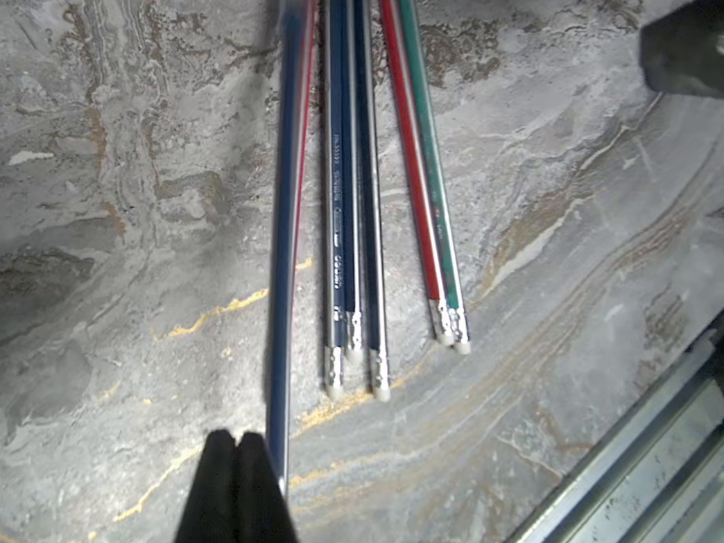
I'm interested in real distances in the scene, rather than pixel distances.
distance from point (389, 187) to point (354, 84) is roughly 4 cm
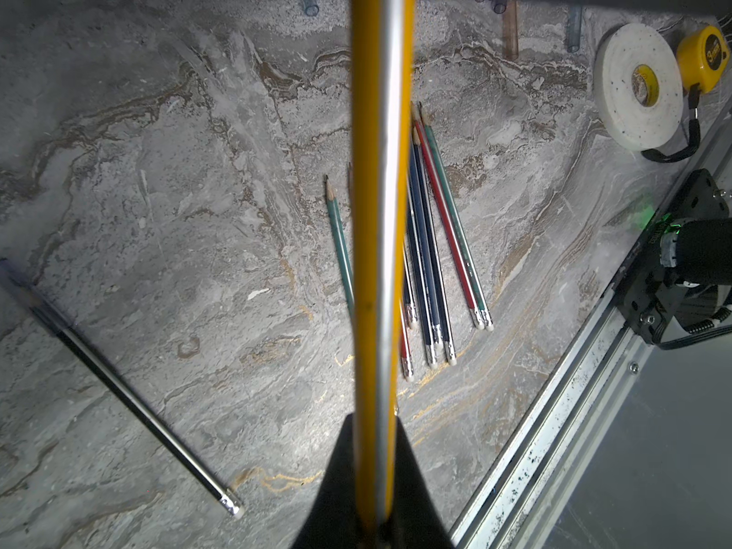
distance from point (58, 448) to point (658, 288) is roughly 50 cm
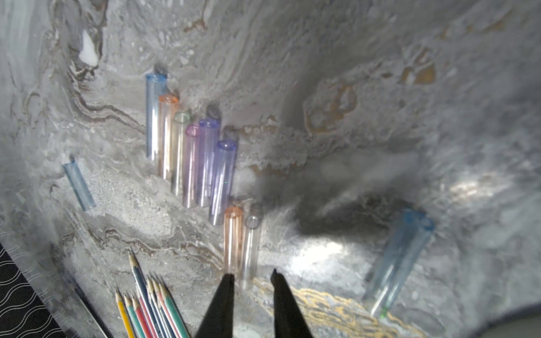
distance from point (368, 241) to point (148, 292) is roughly 21 cm
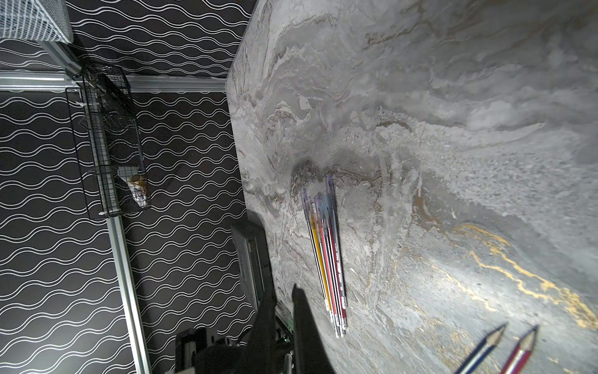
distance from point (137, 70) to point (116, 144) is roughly 22 cm
